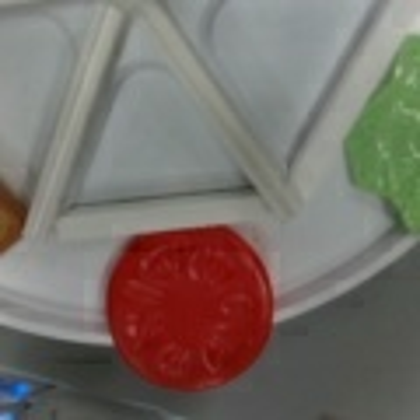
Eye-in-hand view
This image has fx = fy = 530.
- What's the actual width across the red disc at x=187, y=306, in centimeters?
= 6.2
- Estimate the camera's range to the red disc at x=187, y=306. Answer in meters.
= 0.204
